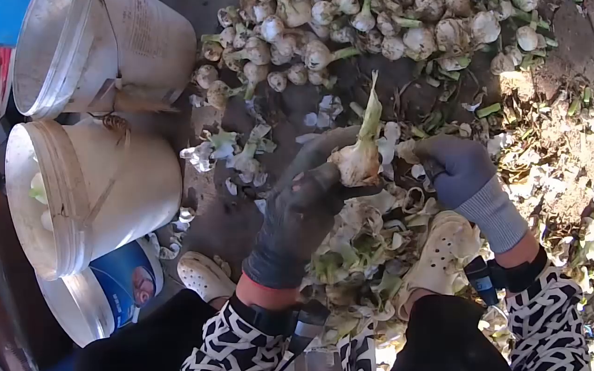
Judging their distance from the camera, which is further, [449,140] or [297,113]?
[297,113]

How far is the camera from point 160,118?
559 millimetres

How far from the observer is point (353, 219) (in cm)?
53.0

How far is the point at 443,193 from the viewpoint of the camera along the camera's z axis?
29.3 centimetres

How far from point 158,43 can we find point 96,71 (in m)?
0.15

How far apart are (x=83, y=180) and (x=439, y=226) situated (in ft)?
2.02

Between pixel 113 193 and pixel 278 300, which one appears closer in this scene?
pixel 278 300

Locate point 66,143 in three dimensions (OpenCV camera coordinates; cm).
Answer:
(-38.8, -5.2, 36.1)

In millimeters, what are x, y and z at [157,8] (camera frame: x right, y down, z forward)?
(-294, -341, 449)

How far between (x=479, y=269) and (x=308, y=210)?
226 mm

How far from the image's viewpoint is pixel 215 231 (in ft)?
2.18

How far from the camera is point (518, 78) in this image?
0.42 m

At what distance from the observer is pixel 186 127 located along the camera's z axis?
0.62m

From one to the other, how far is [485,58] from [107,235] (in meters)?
0.79

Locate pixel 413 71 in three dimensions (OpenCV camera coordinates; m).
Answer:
(0.218, -0.213, 0.480)

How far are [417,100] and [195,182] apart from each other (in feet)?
1.69

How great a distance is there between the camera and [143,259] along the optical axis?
0.68 metres

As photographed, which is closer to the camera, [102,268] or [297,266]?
[297,266]

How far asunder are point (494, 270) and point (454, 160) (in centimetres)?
15.0

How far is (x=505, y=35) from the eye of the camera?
405mm

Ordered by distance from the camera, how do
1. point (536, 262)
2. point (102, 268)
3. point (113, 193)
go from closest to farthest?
point (536, 262) → point (113, 193) → point (102, 268)

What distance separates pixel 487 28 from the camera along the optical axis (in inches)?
14.01

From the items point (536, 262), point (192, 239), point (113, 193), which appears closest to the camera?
point (536, 262)
